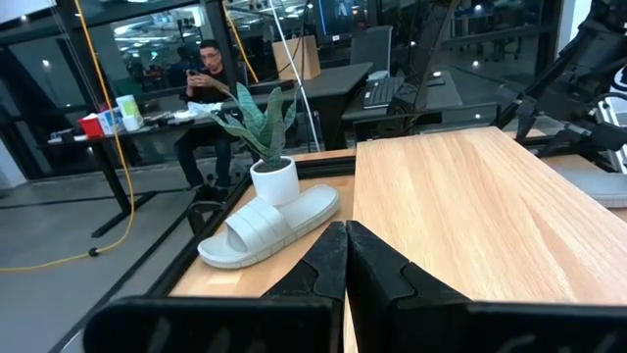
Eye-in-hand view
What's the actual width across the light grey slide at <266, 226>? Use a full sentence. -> The estimated width of the light grey slide at <266, 226> is 3.9 inches.
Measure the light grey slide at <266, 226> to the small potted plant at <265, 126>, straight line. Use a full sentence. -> Going straight from the light grey slide at <266, 226> to the small potted plant at <265, 126> covers 7.9 inches.
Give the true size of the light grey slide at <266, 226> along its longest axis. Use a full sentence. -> Physically, the light grey slide at <266, 226> is about 10.0 inches in length.
